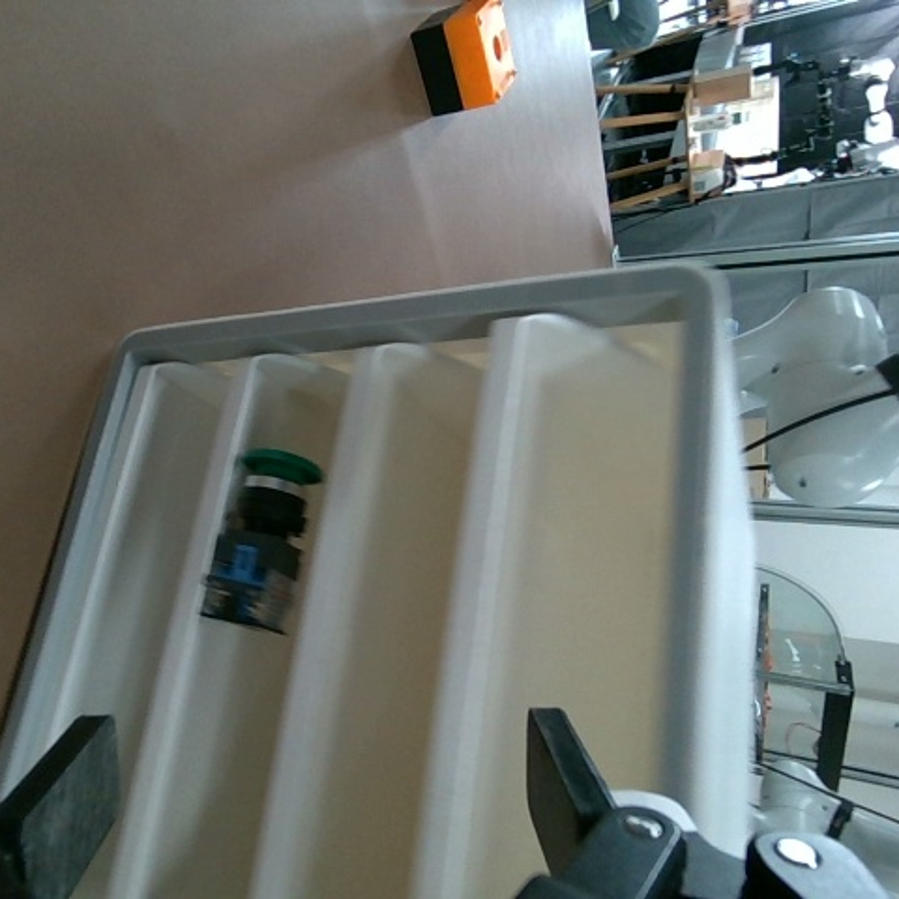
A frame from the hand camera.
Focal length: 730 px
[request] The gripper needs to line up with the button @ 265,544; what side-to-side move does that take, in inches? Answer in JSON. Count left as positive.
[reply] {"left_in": 1.4}
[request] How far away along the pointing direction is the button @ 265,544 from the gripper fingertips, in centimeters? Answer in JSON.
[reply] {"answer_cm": 15.6}
